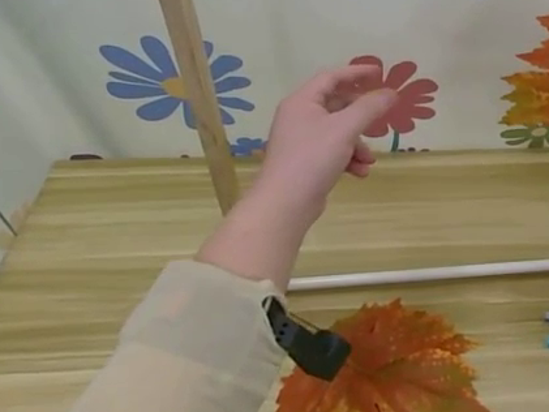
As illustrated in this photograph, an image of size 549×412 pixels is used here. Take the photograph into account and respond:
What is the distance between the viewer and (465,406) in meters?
0.576

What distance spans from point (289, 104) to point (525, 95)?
182 millimetres

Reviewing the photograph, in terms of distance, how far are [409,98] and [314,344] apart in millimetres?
405

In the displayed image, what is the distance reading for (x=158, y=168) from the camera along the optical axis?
0.869 meters

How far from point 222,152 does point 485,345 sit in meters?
0.333

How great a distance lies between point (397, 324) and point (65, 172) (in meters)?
0.493

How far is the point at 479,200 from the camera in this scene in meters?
0.733

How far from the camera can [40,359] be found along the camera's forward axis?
724 mm

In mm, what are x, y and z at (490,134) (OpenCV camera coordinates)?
(264, -96, 758)

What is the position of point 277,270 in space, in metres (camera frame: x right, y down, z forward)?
(0.003, 0.041, 0.389)

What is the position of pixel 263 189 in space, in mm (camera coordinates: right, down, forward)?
(-6, -11, 404)

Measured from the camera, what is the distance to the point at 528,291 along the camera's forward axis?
638 mm

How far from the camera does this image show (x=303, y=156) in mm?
408

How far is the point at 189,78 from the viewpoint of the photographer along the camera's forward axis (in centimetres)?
43.6

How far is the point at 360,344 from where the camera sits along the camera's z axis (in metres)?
0.620

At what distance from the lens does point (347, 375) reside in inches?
24.10
